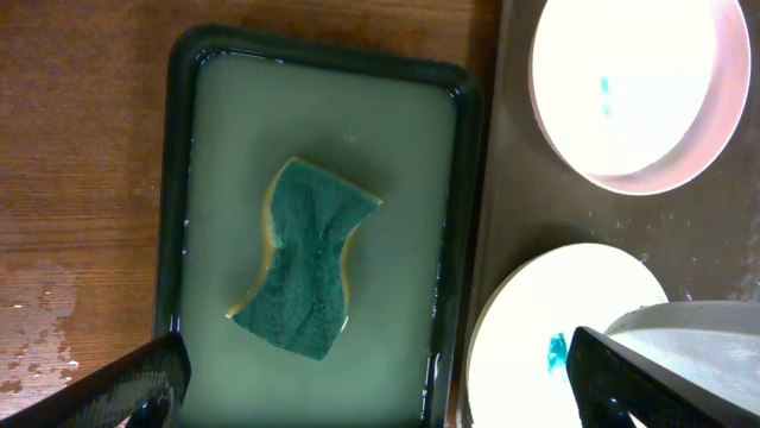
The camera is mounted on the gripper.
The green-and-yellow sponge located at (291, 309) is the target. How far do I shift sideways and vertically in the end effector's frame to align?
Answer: left: 5.7 cm; down: 9.1 cm
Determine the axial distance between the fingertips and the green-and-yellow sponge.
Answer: 12.5 cm
